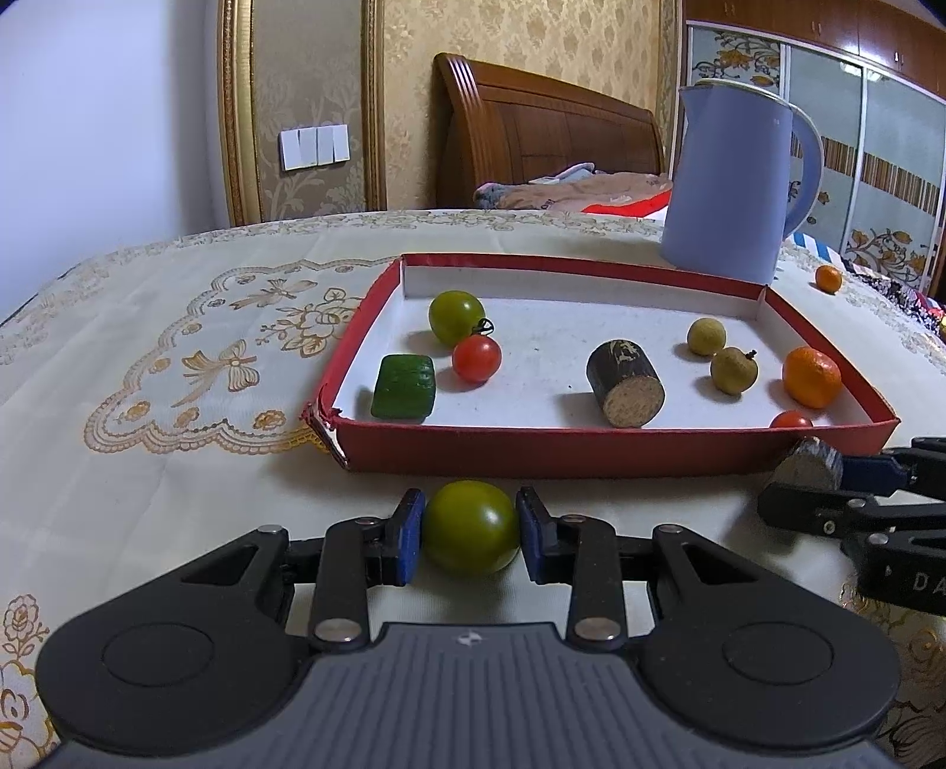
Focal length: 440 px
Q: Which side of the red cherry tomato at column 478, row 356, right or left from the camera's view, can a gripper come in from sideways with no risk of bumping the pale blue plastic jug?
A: Left
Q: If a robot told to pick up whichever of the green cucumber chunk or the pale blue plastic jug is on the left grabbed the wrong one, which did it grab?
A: The pale blue plastic jug
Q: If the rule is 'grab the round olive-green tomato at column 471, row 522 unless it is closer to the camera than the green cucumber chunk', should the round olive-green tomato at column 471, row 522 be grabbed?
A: No
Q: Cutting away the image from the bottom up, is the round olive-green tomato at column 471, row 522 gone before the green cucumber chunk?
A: Yes
